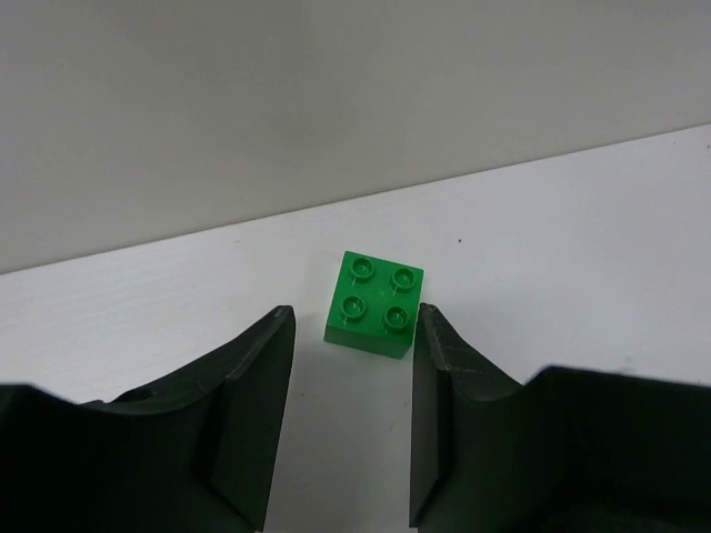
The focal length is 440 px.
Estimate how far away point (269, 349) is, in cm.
11.8
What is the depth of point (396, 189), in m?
0.208
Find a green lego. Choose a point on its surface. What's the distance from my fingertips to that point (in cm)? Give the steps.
Where the fingertips would meet: pixel (337, 319), depth ~ 14.9 cm
Green lego: pixel (376, 297), depth ~ 15.8 cm
Forward = object depth - fingertip depth = 15.8 - 14.9 = 0.9 cm
Right of the fingertips ~ 1.3 cm
Down from the fingertips ~ -0.7 cm
Straight-line distance = sqrt(forward**2 + right**2 + down**2) = sqrt(0.9**2 + 1.3**2 + (-0.7)**2) = 1.7 cm
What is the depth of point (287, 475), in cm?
14.6
